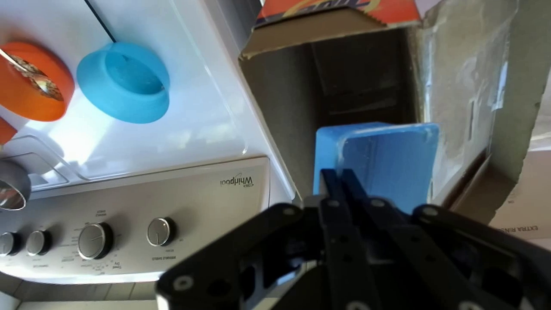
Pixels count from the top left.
From this photo, how wide is the blue bowl? [centimetres] A rough figure will do. 12 centimeters.
Can you see whether the blue measuring cup or the blue bowl is farther from the camera? The blue bowl.
